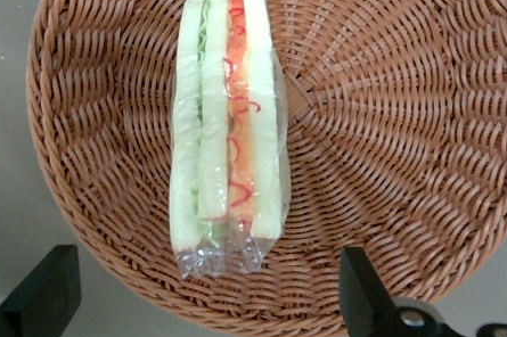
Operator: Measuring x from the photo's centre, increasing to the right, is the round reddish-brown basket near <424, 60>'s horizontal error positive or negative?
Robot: positive
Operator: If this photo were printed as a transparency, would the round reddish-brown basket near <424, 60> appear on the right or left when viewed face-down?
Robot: left
